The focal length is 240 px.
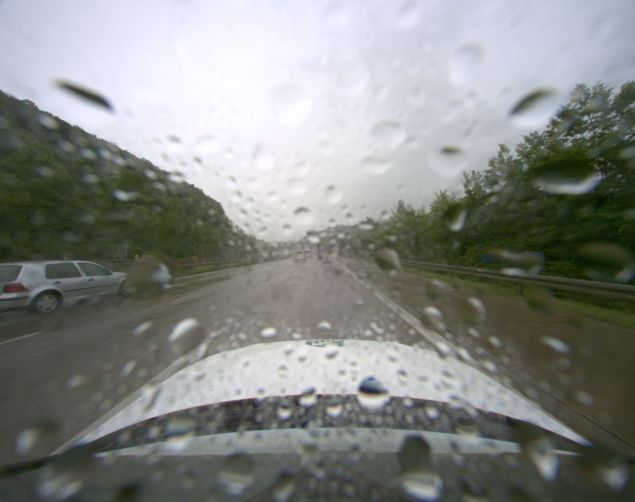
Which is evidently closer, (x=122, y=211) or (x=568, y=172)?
(x=568, y=172)

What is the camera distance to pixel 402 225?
35.2 m

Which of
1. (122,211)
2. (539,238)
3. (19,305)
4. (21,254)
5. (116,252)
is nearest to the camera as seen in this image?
(19,305)

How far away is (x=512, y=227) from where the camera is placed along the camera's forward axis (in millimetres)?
13209

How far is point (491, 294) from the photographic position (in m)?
7.83

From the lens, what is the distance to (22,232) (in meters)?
29.0

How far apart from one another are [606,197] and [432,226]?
12169 mm

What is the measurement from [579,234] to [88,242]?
5473 centimetres

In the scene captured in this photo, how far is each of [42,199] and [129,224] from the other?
1354 centimetres

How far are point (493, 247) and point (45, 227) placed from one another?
5093 cm

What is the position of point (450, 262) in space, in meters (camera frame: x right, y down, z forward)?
(10.05, 0.96, 18.53)

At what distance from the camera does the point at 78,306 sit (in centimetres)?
711

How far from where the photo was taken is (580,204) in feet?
35.5

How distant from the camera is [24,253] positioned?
28530 mm

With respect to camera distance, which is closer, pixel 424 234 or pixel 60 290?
pixel 60 290

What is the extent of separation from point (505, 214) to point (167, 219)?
69.0 metres

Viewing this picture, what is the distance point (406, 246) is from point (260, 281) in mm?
21355

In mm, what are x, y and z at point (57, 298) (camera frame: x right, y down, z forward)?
(-7285, 1328, 6554)

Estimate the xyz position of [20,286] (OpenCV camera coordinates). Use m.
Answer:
(-7.25, 0.88, 5.72)

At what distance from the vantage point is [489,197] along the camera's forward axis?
47.4ft

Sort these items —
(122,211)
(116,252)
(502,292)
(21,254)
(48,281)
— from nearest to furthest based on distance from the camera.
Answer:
(48,281) → (502,292) → (21,254) → (116,252) → (122,211)

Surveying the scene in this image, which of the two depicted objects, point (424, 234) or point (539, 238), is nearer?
point (539, 238)

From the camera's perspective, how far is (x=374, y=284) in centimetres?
1103
